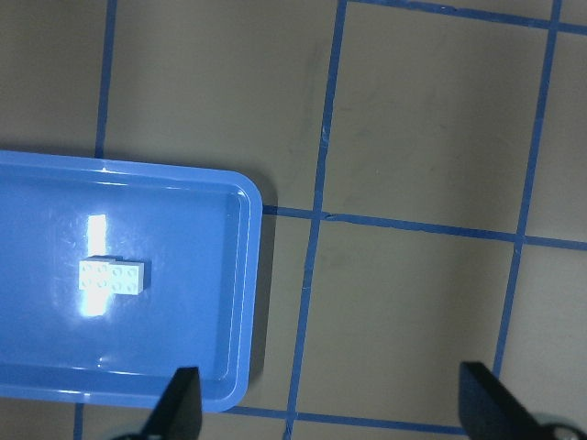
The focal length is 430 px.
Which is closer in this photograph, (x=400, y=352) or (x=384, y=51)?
(x=384, y=51)

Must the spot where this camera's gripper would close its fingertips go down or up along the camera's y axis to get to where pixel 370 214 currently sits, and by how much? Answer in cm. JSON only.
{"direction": "up", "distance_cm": 6.3}

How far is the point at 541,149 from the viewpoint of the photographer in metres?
0.481

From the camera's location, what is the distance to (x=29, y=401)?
19.33 inches

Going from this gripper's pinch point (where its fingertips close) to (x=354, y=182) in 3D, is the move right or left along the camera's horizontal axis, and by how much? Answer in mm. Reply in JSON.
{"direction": "right", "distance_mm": 54}

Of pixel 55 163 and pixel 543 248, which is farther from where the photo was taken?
pixel 543 248

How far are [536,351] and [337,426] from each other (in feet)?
0.827

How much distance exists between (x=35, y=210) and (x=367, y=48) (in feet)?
1.326

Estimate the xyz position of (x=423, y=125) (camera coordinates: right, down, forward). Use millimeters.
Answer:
(142, -106, 474)

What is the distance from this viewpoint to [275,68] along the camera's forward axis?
462 millimetres

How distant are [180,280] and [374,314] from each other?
22.6 centimetres

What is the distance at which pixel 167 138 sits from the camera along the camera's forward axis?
1.528ft

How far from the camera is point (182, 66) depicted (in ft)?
1.504

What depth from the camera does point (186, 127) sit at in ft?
1.526

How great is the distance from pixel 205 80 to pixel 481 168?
320 mm

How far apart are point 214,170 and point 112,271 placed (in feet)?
0.511

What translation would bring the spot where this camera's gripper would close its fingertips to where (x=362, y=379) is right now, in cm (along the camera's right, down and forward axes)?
(6.7, 13.1, 34.2)

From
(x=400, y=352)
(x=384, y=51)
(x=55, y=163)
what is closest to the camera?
(x=55, y=163)

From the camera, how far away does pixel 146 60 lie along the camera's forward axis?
0.456m

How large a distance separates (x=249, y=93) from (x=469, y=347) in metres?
0.387

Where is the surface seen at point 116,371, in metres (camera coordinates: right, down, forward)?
(-0.206, 0.175, 0.490)

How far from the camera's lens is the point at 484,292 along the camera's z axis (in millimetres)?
496

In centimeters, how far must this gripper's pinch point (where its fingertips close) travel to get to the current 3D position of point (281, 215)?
32.6

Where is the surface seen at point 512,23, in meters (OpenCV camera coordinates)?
(0.238, -0.216, 0.465)

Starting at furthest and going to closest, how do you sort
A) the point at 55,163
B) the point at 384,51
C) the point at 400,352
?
the point at 400,352 > the point at 384,51 > the point at 55,163

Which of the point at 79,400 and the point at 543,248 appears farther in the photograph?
the point at 543,248

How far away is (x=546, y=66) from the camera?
0.472 meters
